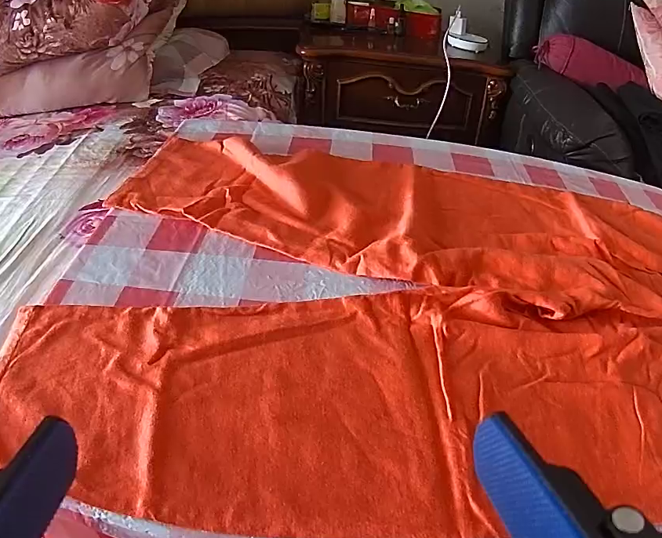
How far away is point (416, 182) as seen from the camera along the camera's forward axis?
0.613 metres

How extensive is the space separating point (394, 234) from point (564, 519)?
452 millimetres

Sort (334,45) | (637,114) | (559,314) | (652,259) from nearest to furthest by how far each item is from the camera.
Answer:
(559,314)
(652,259)
(637,114)
(334,45)

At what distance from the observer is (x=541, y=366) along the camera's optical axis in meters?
0.401

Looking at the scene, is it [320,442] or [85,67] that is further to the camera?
[85,67]

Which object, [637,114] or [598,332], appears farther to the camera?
[637,114]

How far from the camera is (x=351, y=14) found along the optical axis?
4.444ft

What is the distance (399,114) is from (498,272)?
90.5 centimetres

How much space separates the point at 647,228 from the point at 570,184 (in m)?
0.137

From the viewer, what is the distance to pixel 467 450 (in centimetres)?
33.8

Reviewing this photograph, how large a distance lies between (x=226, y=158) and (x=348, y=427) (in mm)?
427

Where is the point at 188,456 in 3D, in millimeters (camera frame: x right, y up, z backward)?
(-102, -137, -323)

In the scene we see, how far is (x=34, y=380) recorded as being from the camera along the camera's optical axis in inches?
14.03

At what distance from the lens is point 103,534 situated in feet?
0.992

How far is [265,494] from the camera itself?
30.8 cm

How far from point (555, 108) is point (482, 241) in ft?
2.098

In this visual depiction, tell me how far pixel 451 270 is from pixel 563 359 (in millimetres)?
143

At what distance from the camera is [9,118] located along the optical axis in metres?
1.103

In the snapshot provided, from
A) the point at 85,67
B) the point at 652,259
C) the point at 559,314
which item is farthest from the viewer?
the point at 85,67

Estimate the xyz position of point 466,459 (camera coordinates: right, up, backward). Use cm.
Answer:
(10.4, -14.0, -33.2)

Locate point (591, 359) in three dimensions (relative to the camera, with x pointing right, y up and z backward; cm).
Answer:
(24.7, -8.2, -40.4)

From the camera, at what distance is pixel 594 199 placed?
619 mm

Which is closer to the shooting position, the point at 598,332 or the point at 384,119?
the point at 598,332
